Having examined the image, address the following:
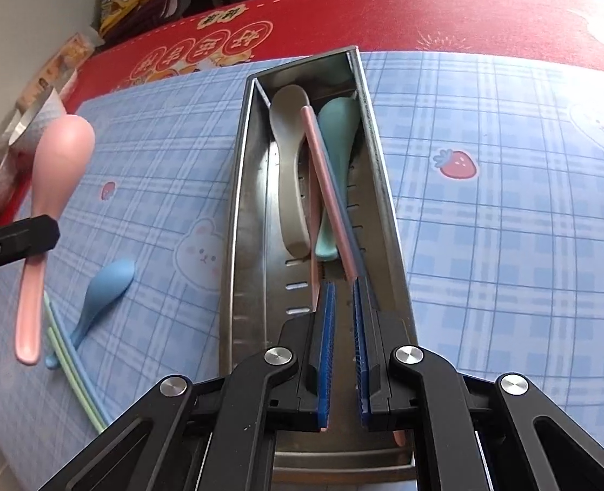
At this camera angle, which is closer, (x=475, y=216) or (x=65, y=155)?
(x=65, y=155)

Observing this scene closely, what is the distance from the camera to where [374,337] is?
88 mm

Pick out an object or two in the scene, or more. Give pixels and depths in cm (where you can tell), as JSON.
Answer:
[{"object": "tray", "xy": [233, 231], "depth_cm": 19.0}, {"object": "teal spoon", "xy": [338, 144], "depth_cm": 22.3}, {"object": "pink spoon", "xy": [60, 161], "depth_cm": 14.4}, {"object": "white bowl", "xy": [38, 123]}, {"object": "pink chopstick", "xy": [325, 188], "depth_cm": 20.3}, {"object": "grey spoon", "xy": [287, 155], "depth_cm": 23.2}]

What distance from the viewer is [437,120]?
0.724ft

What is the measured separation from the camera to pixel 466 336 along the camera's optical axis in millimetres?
158

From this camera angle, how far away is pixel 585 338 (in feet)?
0.42

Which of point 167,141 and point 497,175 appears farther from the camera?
point 167,141

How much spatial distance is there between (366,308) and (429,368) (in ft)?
0.10

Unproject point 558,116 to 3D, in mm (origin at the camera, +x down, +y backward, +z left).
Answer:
(-95, -185, -193)

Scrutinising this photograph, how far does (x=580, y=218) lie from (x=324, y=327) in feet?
0.59

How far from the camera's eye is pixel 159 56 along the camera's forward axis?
0.46m

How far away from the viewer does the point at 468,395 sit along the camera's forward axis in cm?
6.8

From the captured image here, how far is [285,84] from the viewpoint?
25.8cm

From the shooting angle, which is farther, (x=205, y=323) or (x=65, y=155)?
(x=205, y=323)

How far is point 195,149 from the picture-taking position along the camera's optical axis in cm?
30.1

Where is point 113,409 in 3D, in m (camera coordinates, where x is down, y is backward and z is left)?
(0.133, -0.214, 0.153)

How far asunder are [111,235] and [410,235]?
0.27 metres

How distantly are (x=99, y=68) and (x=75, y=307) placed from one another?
60.4 centimetres
